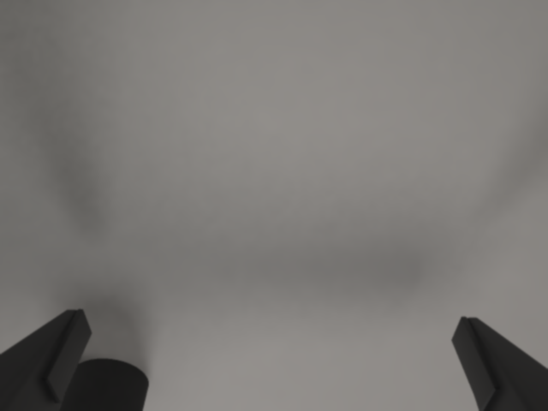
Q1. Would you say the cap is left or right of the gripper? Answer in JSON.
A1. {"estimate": "left"}

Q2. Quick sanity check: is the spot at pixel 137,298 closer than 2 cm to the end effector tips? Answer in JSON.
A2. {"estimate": false}

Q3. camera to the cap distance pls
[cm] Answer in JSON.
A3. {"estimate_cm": 12.7}

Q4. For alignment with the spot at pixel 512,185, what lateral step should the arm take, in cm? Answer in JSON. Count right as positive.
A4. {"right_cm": 5.8}

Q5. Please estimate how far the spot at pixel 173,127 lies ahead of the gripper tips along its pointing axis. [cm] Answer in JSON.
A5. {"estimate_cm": 1.3}

